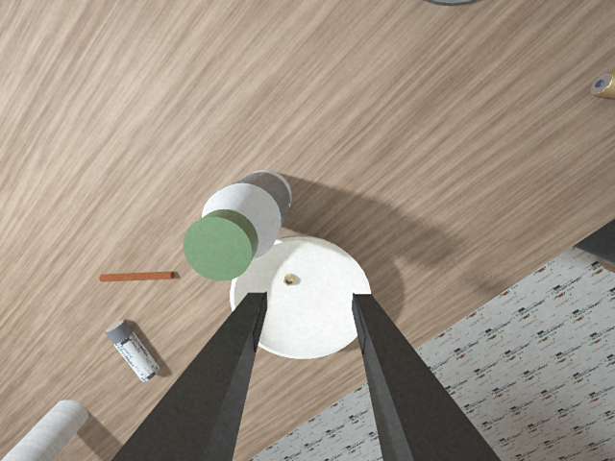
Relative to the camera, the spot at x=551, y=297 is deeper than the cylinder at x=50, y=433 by 99 centimetres.
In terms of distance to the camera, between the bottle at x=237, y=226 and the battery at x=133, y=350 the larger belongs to the battery.
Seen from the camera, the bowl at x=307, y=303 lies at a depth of 25 centimetres.
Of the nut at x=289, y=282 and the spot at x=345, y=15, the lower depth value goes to the spot at x=345, y=15.
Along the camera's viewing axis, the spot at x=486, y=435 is 157 centimetres out.
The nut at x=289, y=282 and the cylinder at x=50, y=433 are 30 centimetres apart.
